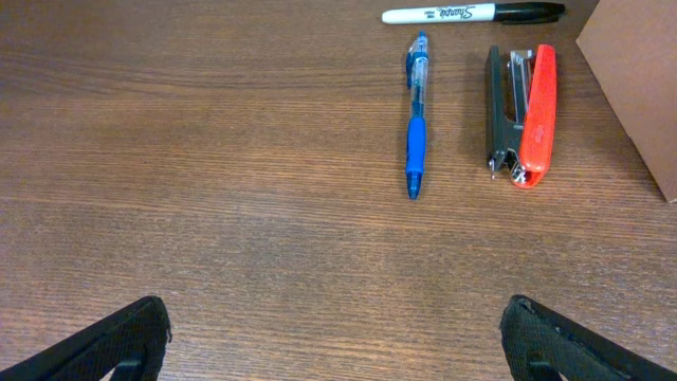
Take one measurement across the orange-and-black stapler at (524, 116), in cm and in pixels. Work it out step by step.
Physical span ≈ 3.7 cm
Endpoints: (488, 116), (554, 116)
Span in the image = 554 − 488 = 66 px
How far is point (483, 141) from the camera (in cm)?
22.1
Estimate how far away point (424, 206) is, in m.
0.205
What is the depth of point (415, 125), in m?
0.219
